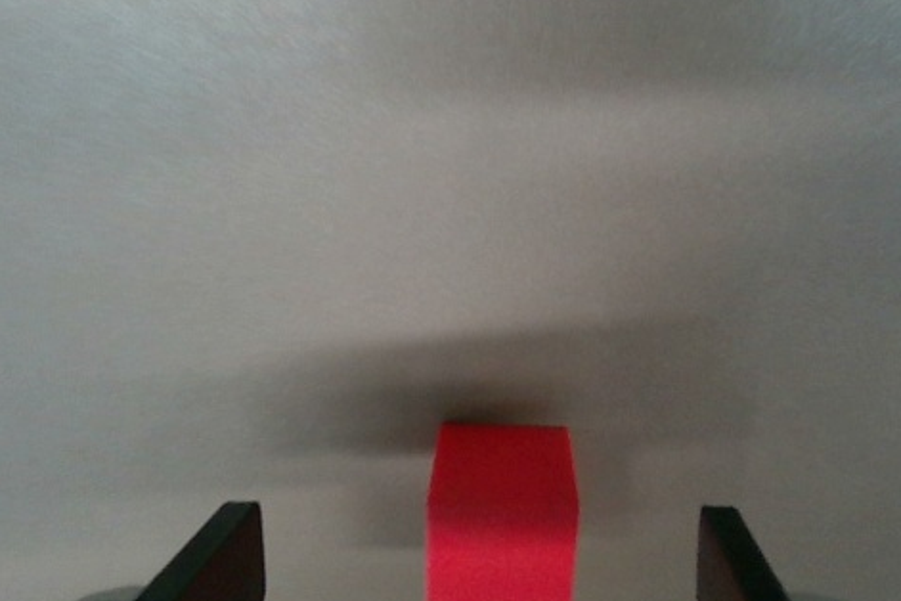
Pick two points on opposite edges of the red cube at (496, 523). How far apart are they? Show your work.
True span ≈ 3.2 cm
Endpoints: (427, 523), (576, 525)
Span in the image = sqrt((576 - 427)^2 + (525 - 523)^2) = 149 px
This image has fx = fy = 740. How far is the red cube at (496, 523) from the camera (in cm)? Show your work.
Depth = focal length * true span / span in the image = 740 * 3.2 / 149 = 15.9 cm
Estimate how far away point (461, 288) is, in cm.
17.4
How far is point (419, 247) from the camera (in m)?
0.17
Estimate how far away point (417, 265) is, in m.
0.17
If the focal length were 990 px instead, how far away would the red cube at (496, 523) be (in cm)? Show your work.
Depth = focal length * true span / span in the image = 990 * 3.2 / 149 = 21.3 cm
